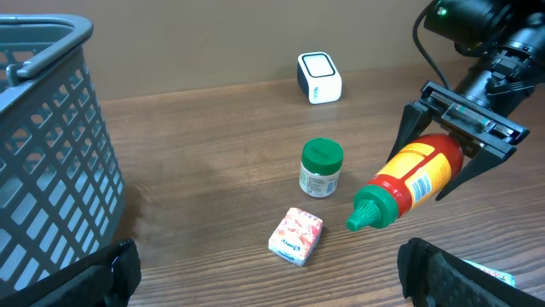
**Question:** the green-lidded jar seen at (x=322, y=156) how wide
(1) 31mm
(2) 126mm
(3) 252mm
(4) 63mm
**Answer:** 4

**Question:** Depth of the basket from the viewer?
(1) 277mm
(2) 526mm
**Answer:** 1

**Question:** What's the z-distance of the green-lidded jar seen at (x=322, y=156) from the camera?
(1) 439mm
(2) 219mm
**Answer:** 1

